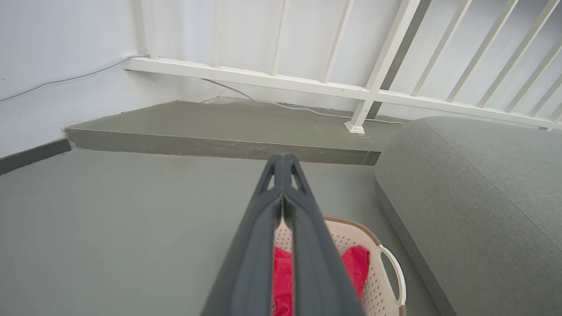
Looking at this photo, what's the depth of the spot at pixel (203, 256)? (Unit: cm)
52.5
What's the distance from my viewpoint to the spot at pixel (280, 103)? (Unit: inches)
42.0
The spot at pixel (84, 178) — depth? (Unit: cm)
60.5
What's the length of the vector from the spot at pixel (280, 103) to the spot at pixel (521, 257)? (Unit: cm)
91.0
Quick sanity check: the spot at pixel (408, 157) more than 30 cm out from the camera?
Yep.
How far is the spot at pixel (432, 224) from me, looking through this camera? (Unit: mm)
499
